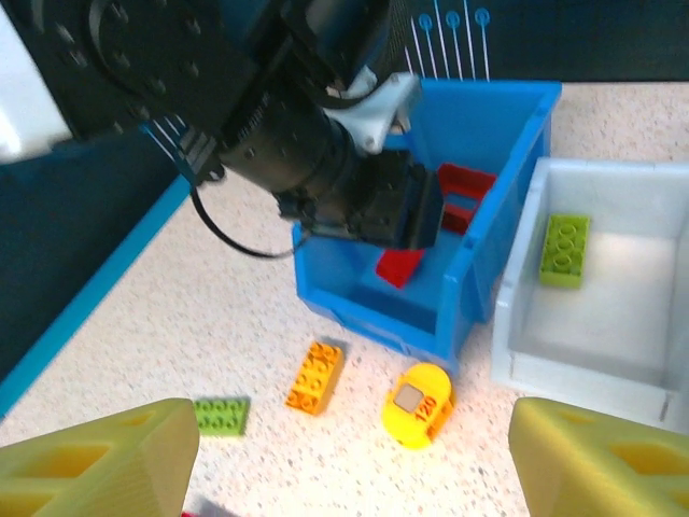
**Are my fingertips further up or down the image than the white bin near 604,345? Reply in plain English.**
The fingertips are further down in the image.

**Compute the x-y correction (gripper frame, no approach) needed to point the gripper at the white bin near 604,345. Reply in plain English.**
The alignment correction needed for the white bin near 604,345 in the end effector's frame is 19.7 centimeters right and 12.7 centimeters down.

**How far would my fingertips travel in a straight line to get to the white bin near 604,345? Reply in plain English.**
Roughly 30.4 centimeters.

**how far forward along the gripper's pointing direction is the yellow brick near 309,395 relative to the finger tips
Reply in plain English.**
The yellow brick near 309,395: 20.8 centimeters.

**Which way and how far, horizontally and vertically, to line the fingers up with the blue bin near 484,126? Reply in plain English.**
I'd say 13.0 centimeters right and 1.1 centimeters up.

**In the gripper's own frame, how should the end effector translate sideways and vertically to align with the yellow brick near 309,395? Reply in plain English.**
It's 3.4 centimeters left and 19.3 centimeters down in the gripper's frame.

